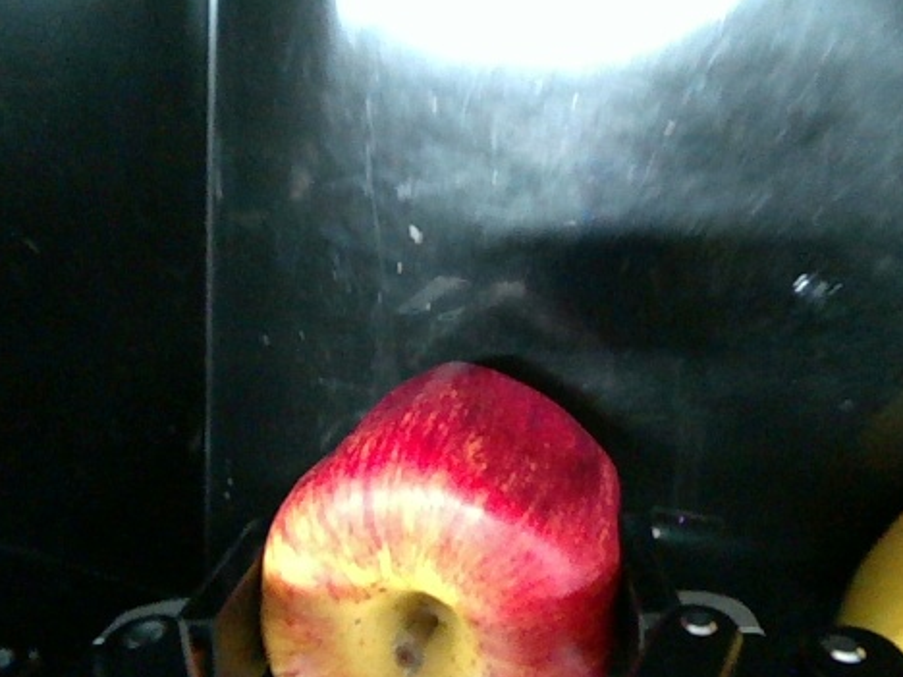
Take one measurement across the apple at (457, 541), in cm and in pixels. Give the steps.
Real size ≈ 6.3 cm
Edges: (267, 541), (618, 541)
Size in the image = 618 − 267 = 351 px
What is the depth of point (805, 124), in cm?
16.7
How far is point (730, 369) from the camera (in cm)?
17.9
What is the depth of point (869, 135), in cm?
16.5
